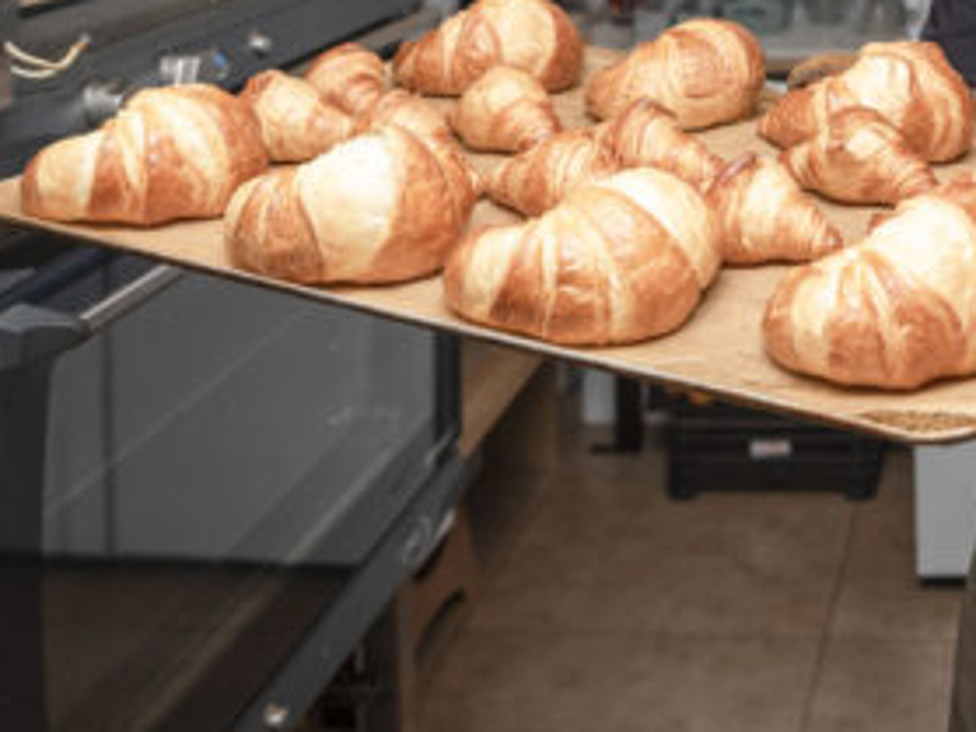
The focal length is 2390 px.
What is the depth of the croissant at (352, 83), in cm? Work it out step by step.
Edges: (322, 52), (374, 104)
Physical size ≈ 5.4 cm
Apparent size = √((374 − 322)² + (104 − 52)²) = 74 px
Distance from the camera = focal length × physical size / apparent size = 2390 × 5.4 / 74 = 174.4 cm
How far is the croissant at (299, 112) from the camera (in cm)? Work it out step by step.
Edges: (269, 70), (310, 160)
Physical size ≈ 6.5 cm
Apparent size = √((310 − 269)² + (160 − 70)²) = 99 px
Distance from the camera = focal length × physical size / apparent size = 2390 × 6.5 / 99 = 156.9 cm
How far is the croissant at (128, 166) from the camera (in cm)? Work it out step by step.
Edges: (18, 180), (264, 142)
Physical size ≈ 14.6 cm
Apparent size = √((264 − 18)² + (180 − 142)²) = 249 px
Distance from the camera = focal length × physical size / apparent size = 2390 × 14.6 / 249 = 140.1 cm
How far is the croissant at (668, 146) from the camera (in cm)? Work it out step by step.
Edges: (599, 128), (724, 167)
Physical size ≈ 8.4 cm
Apparent size = √((724 − 599)² + (167 − 128)²) = 131 px
Distance from the camera = focal length × physical size / apparent size = 2390 × 8.4 / 131 = 153.3 cm
